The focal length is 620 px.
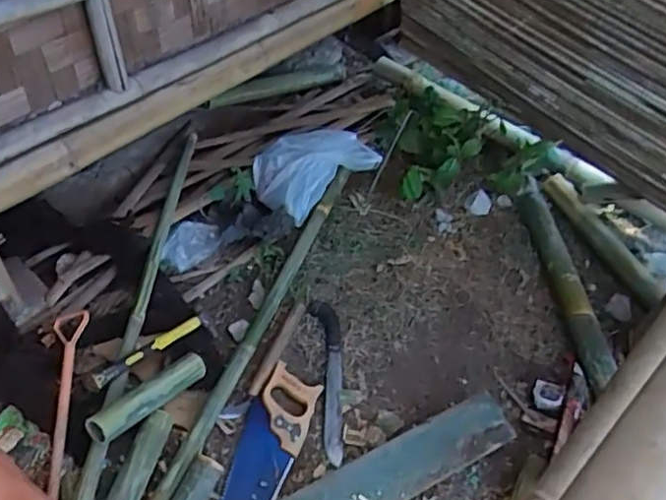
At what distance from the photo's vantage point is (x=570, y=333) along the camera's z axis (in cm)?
152.4

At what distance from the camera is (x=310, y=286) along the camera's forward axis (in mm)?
1566

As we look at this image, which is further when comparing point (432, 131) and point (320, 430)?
point (432, 131)

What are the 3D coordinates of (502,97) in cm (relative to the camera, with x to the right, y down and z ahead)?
(47.8, -43.4, 180.3)

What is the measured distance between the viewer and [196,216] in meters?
1.679

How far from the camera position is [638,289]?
1.585m

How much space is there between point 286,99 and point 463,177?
0.628 meters

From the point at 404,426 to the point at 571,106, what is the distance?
0.912 meters

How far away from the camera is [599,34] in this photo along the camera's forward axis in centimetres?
142.8

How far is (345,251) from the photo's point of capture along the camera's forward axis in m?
1.634

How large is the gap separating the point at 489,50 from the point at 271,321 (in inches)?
37.59

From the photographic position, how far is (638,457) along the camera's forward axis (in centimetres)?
47.5

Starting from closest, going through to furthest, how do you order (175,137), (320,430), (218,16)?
1. (320,430)
2. (218,16)
3. (175,137)

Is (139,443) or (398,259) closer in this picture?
(139,443)

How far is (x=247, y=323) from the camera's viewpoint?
149.5cm

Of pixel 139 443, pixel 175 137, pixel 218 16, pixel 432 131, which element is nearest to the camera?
pixel 139 443

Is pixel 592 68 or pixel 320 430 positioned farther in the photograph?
pixel 592 68

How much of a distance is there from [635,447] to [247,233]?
48.05 inches

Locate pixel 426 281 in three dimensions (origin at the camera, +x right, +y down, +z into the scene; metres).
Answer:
(0.233, 0.078, 1.595)

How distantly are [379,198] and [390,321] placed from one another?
0.413 meters

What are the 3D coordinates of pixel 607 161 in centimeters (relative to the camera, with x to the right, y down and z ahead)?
(71.4, -23.1, 168.1)

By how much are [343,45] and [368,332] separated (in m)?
1.237

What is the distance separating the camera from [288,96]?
6.689 ft
